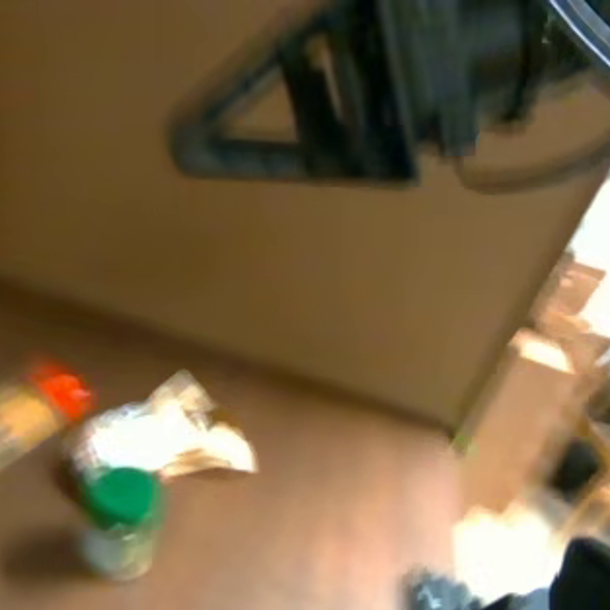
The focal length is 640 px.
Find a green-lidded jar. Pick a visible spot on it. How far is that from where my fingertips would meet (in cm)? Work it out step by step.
Where the fingertips would meet: at (240, 576), depth ≈ 9.5 cm
Green-lidded jar: at (121, 495), depth ≈ 55.2 cm
Forward = object depth - fingertip depth = 55.2 - 9.5 = 45.7 cm
Right of the fingertips ≈ -10.8 cm
Down from the fingertips ≈ 9.1 cm
Straight-line distance = sqrt(forward^2 + right^2 + down^2) = sqrt(45.7^2 + (-10.8)^2 + 9.1^2) = 47.8 cm
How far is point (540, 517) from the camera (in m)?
2.238
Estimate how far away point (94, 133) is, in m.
0.897
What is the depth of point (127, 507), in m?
0.543
